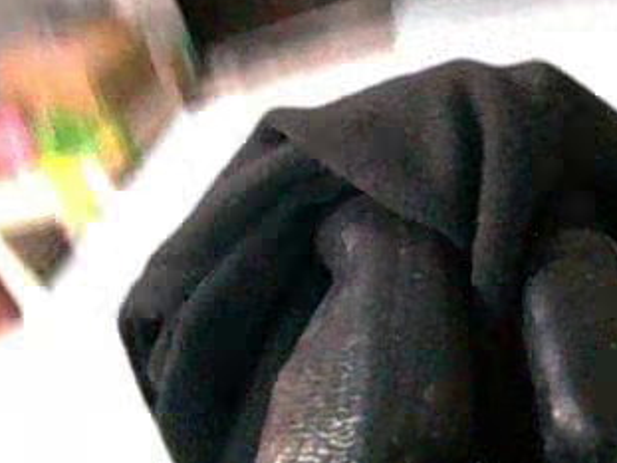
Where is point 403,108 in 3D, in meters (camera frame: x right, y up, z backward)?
(0.011, 0.014, -0.089)

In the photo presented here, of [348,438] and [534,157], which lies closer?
[348,438]

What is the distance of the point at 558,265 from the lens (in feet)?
0.229

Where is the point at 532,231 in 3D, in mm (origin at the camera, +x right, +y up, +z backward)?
(22, 0, -77)

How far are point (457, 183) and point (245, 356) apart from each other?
0.108 ft

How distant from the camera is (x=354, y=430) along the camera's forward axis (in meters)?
0.059

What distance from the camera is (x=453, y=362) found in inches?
2.49

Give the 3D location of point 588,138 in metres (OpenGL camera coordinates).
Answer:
(0.033, 0.011, -0.093)

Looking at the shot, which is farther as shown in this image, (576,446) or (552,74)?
(552,74)

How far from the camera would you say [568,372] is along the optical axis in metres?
0.061

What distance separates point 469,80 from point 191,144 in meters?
0.701

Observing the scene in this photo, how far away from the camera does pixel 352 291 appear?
2.89 inches

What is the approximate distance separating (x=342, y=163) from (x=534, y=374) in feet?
0.104

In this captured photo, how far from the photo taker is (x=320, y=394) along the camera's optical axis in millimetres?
64

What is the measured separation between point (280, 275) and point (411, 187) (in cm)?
2.0

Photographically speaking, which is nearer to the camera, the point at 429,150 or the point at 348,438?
the point at 348,438

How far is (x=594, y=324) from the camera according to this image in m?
0.064

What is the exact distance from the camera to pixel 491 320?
7.1cm

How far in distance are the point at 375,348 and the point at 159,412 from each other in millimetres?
56

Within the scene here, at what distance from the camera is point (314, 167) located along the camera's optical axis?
9.0 cm

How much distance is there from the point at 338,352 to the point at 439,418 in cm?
1.0
